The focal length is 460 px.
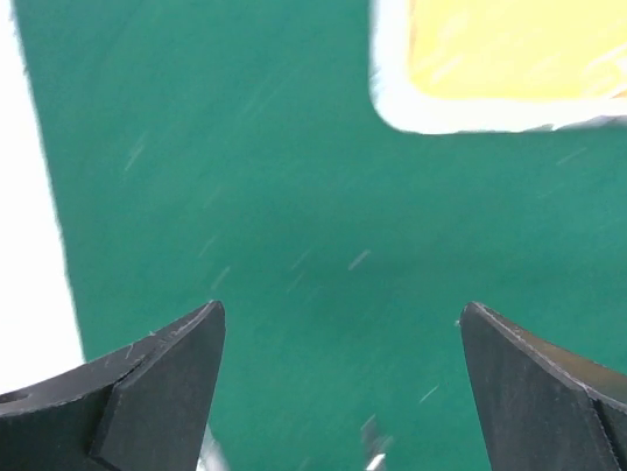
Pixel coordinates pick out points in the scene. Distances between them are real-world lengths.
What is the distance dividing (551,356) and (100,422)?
0.087 m

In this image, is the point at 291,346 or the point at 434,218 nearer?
the point at 434,218

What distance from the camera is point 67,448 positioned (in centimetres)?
6.7

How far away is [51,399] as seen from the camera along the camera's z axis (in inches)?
2.91

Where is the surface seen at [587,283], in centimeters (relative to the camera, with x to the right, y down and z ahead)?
(20.8, 3.6, 33.0)

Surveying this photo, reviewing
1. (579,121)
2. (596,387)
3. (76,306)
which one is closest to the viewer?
(596,387)

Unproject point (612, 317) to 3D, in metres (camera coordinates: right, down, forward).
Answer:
(0.227, 0.062, 0.327)

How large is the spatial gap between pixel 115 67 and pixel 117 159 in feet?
0.269

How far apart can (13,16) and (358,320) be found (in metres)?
0.432

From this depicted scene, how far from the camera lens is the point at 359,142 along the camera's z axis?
1.222ft

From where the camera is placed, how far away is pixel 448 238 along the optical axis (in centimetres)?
35.9

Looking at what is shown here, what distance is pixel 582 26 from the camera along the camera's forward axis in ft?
1.032

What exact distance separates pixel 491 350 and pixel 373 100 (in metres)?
0.286

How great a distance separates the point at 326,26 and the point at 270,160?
0.379 feet

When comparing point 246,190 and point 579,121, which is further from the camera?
point 246,190

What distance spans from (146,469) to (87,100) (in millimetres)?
432

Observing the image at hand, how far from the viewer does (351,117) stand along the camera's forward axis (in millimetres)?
372

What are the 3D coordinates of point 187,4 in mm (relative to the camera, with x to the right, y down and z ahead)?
(-107, -197, 406)

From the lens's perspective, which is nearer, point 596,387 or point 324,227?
point 596,387

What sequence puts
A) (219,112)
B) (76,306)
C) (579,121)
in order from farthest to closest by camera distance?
(76,306), (219,112), (579,121)

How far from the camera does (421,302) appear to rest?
0.370m

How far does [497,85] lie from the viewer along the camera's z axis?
33.4 centimetres

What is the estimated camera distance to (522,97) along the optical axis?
32.9cm
